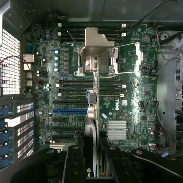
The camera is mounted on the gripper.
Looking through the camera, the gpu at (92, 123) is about 14.6 centimeters away.
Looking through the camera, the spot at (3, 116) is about 23.1 centimeters away.
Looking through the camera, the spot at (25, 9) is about 26.5 centimeters away.
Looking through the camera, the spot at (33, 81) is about 34.0 centimeters away.
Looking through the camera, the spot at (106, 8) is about 29.8 centimeters away.
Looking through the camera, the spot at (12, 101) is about 26.9 centimeters away.
